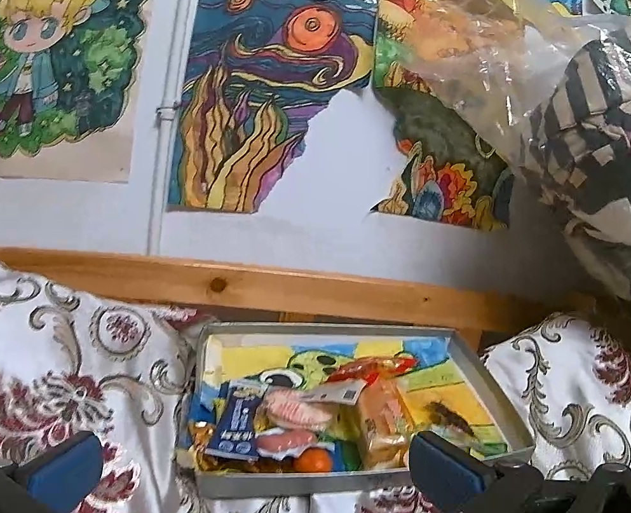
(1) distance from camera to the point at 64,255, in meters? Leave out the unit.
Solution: 0.549
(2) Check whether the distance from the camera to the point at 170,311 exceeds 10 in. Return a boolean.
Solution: true
